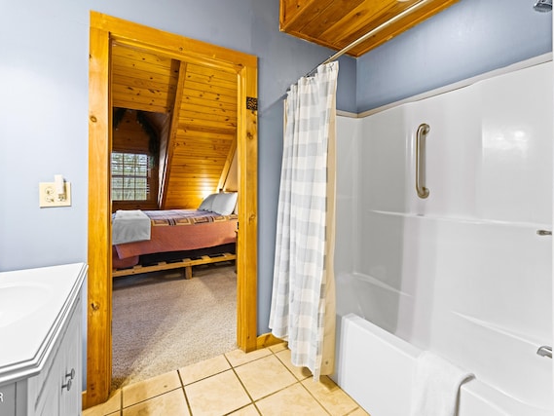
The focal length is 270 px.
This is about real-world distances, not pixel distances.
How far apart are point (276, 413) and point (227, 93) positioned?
12.5ft

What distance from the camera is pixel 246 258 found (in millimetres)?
1828

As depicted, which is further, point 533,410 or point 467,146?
point 467,146

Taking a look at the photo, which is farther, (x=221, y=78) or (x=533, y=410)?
(x=221, y=78)

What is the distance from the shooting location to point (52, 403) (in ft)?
2.44

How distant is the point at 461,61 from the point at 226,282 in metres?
2.97

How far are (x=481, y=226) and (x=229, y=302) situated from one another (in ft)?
7.09

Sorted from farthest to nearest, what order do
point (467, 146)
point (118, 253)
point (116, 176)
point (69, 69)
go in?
point (116, 176) → point (118, 253) → point (467, 146) → point (69, 69)

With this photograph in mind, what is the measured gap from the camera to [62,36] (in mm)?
1297

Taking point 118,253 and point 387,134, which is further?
point 118,253

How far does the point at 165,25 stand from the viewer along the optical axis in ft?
5.03

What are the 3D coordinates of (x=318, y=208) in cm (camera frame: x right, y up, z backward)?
(23, 0, -147)

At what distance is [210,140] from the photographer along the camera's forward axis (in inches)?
184

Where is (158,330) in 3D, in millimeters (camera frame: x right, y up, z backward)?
(-952, -983, -2135)

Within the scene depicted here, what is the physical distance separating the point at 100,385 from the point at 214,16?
2214 mm

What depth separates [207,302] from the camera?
8.79 feet

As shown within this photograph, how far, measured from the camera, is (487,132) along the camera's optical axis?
1500 mm

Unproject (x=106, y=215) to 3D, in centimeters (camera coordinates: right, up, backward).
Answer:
(-90, -4, -140)

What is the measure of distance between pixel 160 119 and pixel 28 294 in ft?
18.0

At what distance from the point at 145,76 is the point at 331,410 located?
4.14 metres

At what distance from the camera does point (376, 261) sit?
6.73ft

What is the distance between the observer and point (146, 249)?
3038 mm

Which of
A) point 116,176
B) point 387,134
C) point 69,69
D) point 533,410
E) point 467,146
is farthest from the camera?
point 116,176
